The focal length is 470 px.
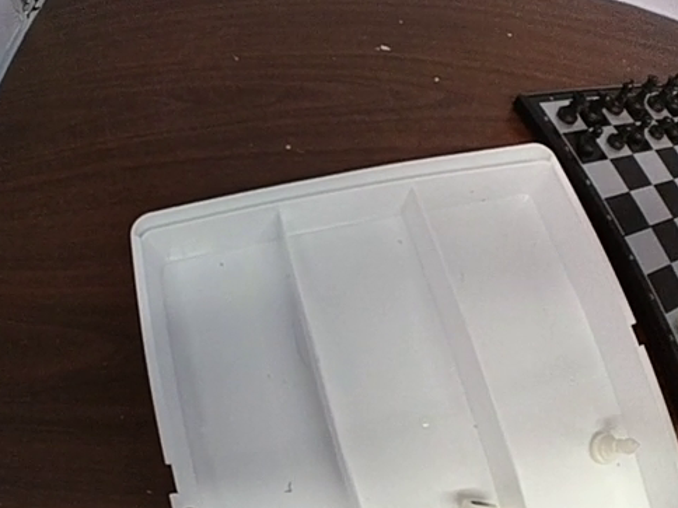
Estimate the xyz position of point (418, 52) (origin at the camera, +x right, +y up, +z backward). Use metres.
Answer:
(0.069, 0.178, -0.387)

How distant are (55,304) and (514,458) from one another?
294mm

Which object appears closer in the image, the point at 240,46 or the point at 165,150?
the point at 165,150

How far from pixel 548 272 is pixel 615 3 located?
461mm

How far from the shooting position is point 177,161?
12.43 inches

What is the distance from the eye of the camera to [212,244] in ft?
0.893

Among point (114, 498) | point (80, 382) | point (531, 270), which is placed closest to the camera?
point (114, 498)

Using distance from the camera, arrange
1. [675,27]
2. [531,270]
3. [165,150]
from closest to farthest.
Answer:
[531,270]
[165,150]
[675,27]

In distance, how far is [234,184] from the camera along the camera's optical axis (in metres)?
0.310

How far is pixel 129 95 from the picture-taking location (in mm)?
344

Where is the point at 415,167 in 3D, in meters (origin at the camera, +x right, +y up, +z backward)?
(0.045, 0.052, -0.275)

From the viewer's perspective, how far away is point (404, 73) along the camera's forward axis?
373 millimetres

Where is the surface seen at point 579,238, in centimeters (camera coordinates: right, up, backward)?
(15.3, 1.2, -27.6)

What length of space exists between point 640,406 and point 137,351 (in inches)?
11.87

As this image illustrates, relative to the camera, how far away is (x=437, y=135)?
34.3cm

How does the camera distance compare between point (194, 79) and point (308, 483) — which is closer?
point (308, 483)

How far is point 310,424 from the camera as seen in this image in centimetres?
23.9

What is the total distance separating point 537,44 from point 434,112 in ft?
0.564

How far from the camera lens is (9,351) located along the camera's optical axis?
0.802 ft

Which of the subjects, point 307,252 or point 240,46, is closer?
point 307,252

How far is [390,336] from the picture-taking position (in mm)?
265

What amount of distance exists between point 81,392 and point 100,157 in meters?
0.172

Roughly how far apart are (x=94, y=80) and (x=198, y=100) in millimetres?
106
